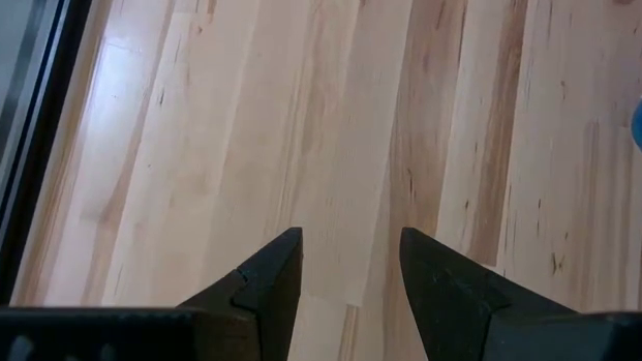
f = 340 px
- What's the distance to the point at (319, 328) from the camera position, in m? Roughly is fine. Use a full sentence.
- In camera coordinates, the point at (319, 328) has a depth of 0.25 m.
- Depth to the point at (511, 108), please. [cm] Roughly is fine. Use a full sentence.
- The z-distance from the camera to the point at (511, 108) is 25 cm.
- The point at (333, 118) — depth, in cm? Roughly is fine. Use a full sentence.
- The point at (333, 118) is at a depth of 28 cm.
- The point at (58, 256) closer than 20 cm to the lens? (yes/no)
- No.
